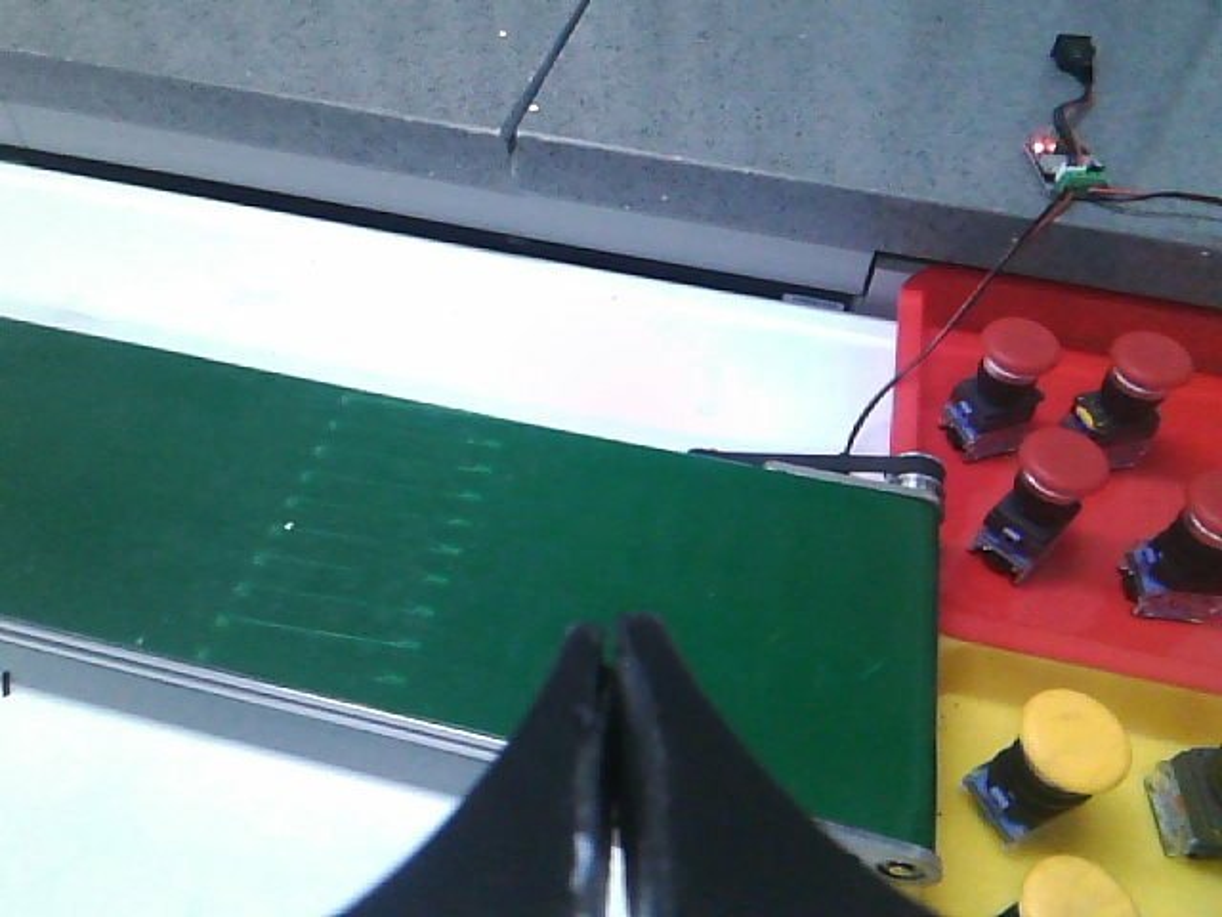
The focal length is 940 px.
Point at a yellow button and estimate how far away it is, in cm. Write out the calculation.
Location: (1075, 746)
Edges: (1022, 742), (1127, 742)
Size in pixels = 1127 - 1022 = 105 px
Actual size ~ 3.6 cm
Depth = focal length * actual size / size in pixels = 940 * 3.6 / 105 = 32.2 cm
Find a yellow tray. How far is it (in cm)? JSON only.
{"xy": [986, 682], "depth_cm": 42.4}
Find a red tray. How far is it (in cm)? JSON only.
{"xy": [1072, 612], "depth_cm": 45.6}
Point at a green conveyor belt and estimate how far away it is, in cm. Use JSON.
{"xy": [337, 543], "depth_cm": 39.2}
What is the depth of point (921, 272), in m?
0.562
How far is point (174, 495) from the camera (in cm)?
40.6
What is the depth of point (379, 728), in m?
0.353
